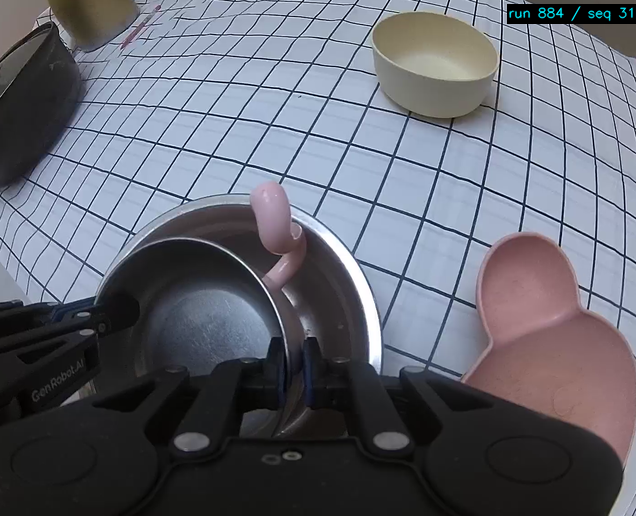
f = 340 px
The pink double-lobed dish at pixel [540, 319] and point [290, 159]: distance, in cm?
Approx. 22.0 centimetres
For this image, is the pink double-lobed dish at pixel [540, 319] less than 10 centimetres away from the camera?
No
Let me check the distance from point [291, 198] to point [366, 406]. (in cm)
Approx. 20.6 centimetres
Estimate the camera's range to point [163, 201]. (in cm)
Approx. 27.6 centimetres
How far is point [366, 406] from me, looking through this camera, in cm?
Approx. 7.2 centimetres
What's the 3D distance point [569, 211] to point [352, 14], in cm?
Approx. 32.9 centimetres
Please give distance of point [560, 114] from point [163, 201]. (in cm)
Approx. 39.7 centimetres
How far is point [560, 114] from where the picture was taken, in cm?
Approx. 25.7 centimetres
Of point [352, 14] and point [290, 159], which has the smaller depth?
Point [290, 159]
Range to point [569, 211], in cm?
Approx. 22.4 centimetres
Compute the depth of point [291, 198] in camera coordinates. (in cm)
Approx. 25.9 centimetres
